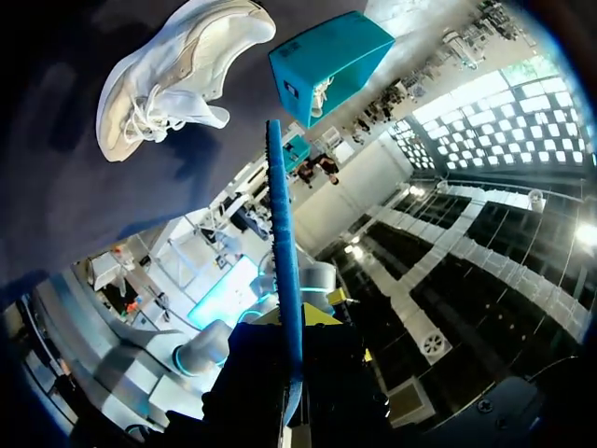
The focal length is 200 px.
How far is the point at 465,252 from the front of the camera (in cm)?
462.1

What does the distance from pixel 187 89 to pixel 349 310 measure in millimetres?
405

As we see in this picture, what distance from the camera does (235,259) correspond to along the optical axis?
13.266ft

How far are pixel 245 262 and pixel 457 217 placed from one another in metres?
7.454

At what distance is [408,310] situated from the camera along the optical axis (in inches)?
208.85

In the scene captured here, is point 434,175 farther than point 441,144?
Yes

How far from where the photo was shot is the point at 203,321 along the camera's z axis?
1885 mm

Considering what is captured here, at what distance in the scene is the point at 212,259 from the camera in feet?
12.282

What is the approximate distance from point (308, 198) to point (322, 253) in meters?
2.686

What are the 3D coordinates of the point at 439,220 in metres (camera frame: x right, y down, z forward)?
(5.644, -0.313, 6.293)

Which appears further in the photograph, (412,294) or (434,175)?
(434,175)

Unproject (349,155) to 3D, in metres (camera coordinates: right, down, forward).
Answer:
(2.134, -2.965, 7.414)

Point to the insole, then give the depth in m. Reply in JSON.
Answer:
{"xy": [282, 271], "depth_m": 0.059}

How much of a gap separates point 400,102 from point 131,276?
32.132 feet

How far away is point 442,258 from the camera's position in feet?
17.389

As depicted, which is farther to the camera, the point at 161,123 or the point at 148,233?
the point at 148,233

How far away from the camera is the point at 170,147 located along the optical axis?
13.93 inches

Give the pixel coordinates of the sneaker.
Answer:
(178, 75)

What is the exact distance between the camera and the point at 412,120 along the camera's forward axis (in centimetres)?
662.8
